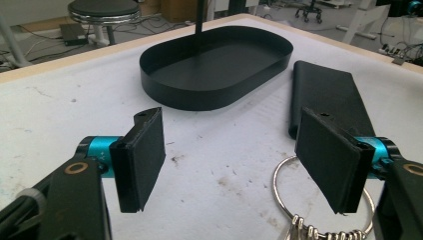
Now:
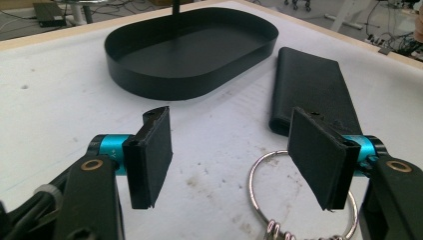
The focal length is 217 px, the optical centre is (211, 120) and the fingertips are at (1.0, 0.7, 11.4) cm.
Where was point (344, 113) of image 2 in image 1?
[359, 121]
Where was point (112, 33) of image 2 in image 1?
[145, 52]
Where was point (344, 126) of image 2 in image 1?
[359, 133]
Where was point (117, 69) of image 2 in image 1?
[149, 83]
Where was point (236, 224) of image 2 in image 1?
[264, 218]
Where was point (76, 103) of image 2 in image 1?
[117, 114]
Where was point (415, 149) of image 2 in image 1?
out of view
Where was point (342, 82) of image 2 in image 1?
[356, 92]
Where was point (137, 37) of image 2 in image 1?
[165, 54]
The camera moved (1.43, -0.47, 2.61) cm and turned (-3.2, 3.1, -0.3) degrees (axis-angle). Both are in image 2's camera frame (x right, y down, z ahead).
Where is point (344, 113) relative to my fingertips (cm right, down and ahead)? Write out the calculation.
Match in image 1: (359, 121)
Lens distortion: small
Corrected for the turn = (359, 121) rotated by (3.2, -3.1, 0.3) degrees = (343, 110)
Shift in y = 110 - 113 = -3 px, too small to triangulate
Depth ≈ 23.3 cm
Right of the camera = (x - centre x) * depth / focal length = (344 - 211) * 23.3 / 217 = 14.3 cm
Down from the camera = (y - centre y) * depth / focal length = (113 - 120) * 23.3 / 217 = -0.8 cm
From the fingertips = (right, down, depth) - fingertips = (14.3, -0.8, 23.3) - (1.0, 0.7, 11.4) = (13.3, -1.5, 11.9) cm
Would closing now pinch that exact spot? no
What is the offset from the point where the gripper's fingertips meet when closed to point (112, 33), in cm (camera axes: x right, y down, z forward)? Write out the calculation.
Match in image 1: (145, 52)
Lens distortion: small
Corrected for the turn = (145, 52) rotated by (3.2, -3.1, 0.3) degrees = (131, 37)
Shift in x = 131 - 112 = 19 px
Pixels from centre = 131 - 211 = -80 px
Depth = (focal length * move right - pixels from centre * move ahead) / shift = (217 * 1.43 - (-80) * 2.61) / 19 = (310.31 - (-208.8)) / 19 = 519.11 / 19 = 27.3 cm
Right of the camera ≈ -12.6 cm
Down from the camera ≈ -10.9 cm
From the fingertips = (right, down, depth) - fingertips = (-12.6, -10.9, 27.3) - (1.0, 0.7, 11.4) = (-13.6, -11.6, 15.9) cm
Would closing now pinch that exact spot? no
